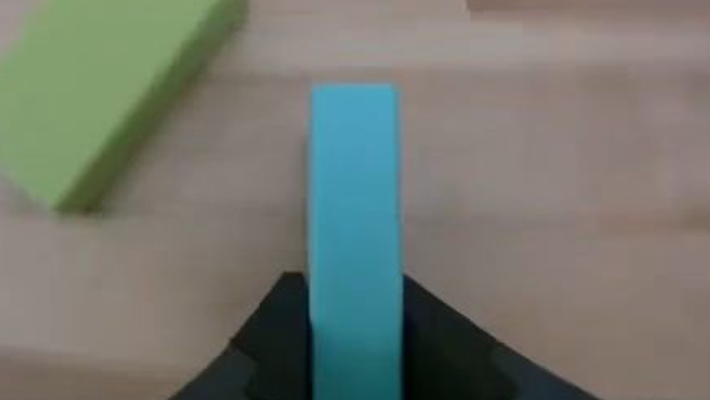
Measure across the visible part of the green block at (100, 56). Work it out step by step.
Actual size ≈ 3.0 cm
Endpoints: (39, 8), (164, 107)
Size in pixels = √((164 - 39)² + (107 - 8)²) = 159 px
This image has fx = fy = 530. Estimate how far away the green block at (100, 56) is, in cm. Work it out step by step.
Distance from the camera = focal length × actual size / size in pixels = 530 × 3.0 / 159 = 10.0 cm
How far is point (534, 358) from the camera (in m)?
0.119
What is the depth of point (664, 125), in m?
0.123
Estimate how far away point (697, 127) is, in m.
0.123
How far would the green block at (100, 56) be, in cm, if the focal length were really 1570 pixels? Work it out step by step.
Distance from the camera = focal length × actual size / size in pixels = 1570 × 3.0 / 159 = 29.6 cm
